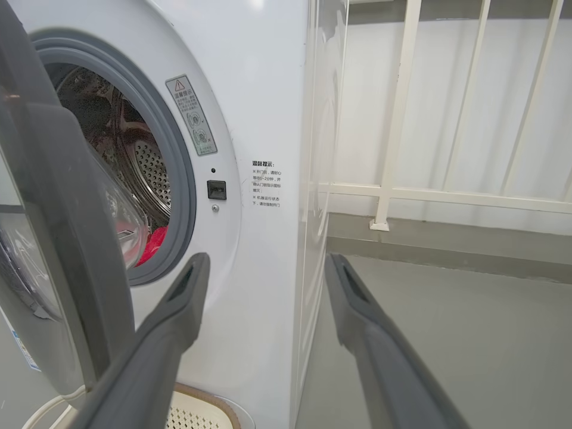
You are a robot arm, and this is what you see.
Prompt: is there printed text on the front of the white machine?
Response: Yes, there is.

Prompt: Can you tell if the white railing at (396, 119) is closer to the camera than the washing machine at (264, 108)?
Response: no

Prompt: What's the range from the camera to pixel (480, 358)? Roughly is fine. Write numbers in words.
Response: seven hundred thirteen millimetres

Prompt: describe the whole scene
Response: A white front-loader stands on a smooth grey floor with its round door swung open on the left and something red near the drum opening. Part of a beige perforated basket shows at the bottom, and a white railing runs along a low ledge on the right. Two dark grey gripper fingers reach in from the bottom edge.

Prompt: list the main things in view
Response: A front-loading washing machine with its door open, a red item at the drum, a beige perforated basket, a white railing and two gripper fingers.

